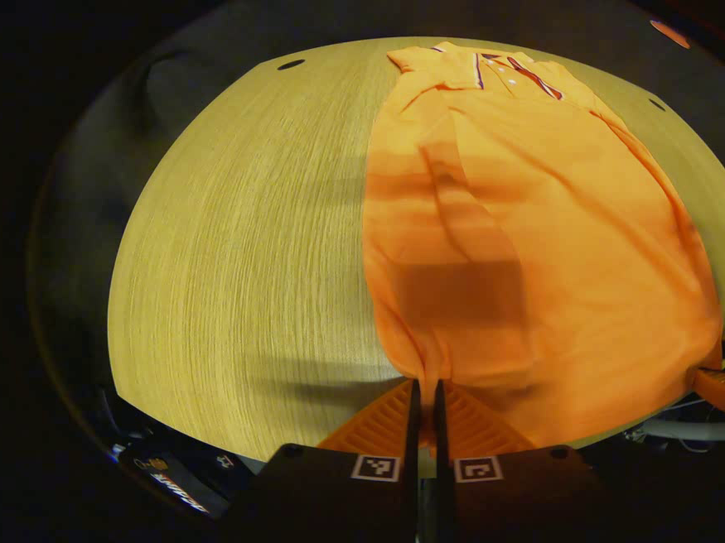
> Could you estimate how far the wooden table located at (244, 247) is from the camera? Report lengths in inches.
7in
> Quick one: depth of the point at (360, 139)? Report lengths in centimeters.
20cm
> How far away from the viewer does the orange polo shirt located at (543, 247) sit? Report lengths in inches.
5in
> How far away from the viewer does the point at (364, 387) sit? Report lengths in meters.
0.13m
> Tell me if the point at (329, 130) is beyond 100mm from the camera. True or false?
true
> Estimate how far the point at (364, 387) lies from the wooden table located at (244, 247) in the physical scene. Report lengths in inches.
5in
